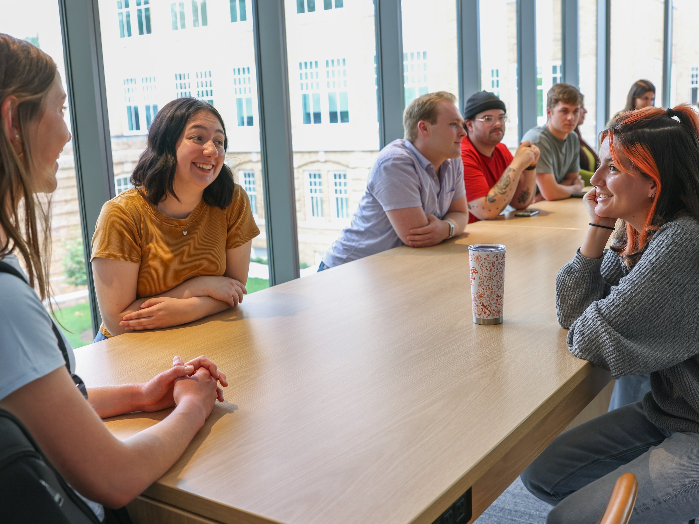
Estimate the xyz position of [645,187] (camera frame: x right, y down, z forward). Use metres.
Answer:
(0.61, -0.15, 1.39)

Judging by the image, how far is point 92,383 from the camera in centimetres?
133

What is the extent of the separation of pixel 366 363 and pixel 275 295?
0.67m

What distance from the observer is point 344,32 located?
12.9ft

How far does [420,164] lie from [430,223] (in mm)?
251

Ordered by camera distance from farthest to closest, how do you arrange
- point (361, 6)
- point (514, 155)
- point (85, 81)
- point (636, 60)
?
point (636, 60), point (361, 6), point (514, 155), point (85, 81)

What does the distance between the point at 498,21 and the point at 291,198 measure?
295 cm

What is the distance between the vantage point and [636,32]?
781 cm

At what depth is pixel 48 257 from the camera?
42.9 inches

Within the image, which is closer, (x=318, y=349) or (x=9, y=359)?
(x=9, y=359)

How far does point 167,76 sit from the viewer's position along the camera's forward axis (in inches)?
122

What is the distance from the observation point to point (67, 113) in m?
2.60

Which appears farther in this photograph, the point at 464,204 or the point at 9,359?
the point at 464,204

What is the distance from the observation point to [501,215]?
132 inches

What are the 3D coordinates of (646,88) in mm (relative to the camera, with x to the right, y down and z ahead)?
(2120, -1242, 4839)

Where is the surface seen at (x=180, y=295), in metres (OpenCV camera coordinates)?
(-0.42, 0.08, 1.76)

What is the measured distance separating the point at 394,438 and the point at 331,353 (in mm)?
430

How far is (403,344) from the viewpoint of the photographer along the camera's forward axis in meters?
1.49

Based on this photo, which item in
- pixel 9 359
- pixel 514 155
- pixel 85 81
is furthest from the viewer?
pixel 514 155

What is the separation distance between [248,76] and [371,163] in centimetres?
109

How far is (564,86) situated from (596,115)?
4.11 m

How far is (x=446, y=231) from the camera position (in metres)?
2.67
